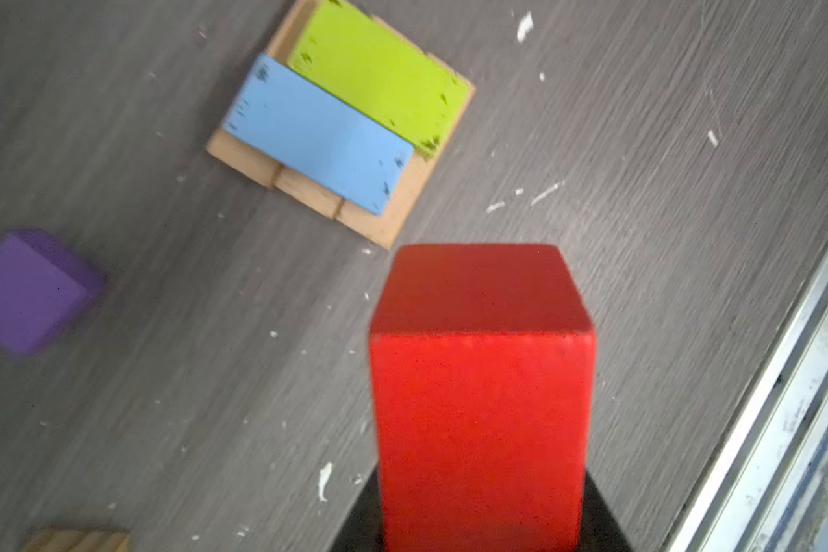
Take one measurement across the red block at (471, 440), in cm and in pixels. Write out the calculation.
True size ~ 2.9 cm
Edge pixels: (377, 440), (588, 440)
Apparent size = 588 - 377 = 211 px
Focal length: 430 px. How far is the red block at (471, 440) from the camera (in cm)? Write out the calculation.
Depth = focal length * true size / apparent size = 430 * 2.9 / 211 = 5.9 cm
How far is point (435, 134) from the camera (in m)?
0.166
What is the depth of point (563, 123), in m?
0.211
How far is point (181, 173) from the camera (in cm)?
17.3
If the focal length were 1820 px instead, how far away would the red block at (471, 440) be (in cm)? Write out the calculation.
Depth = focal length * true size / apparent size = 1820 * 2.9 / 211 = 25.0 cm
